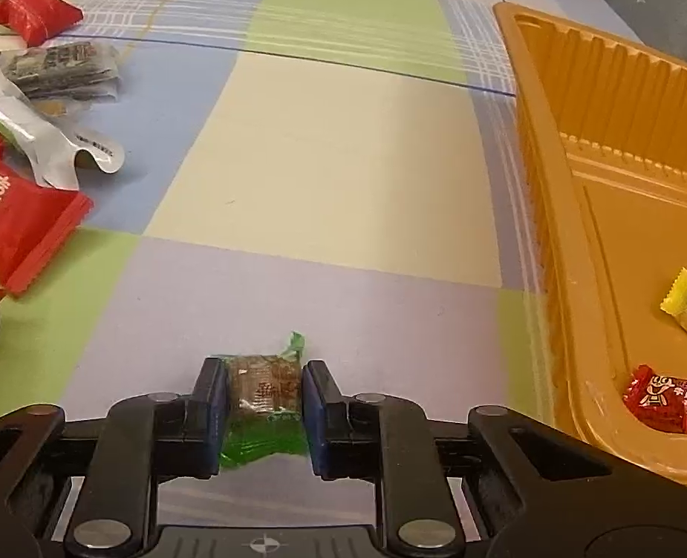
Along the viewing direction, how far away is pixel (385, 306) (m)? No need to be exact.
0.21 meters

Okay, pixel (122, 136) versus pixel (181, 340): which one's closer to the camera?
pixel (181, 340)

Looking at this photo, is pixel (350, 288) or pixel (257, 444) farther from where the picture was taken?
pixel (350, 288)

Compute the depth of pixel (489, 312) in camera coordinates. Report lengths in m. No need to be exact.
0.21 meters

